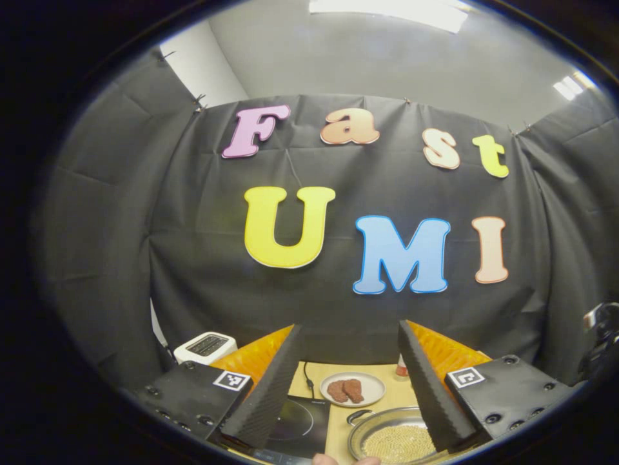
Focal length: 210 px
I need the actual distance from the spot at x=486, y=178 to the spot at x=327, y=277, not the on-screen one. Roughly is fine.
85 cm.
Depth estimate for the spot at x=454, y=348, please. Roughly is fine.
8 cm.
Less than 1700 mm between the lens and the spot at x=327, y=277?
Yes.
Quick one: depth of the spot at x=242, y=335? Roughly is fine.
75 cm.
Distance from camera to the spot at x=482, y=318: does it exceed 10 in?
Yes.
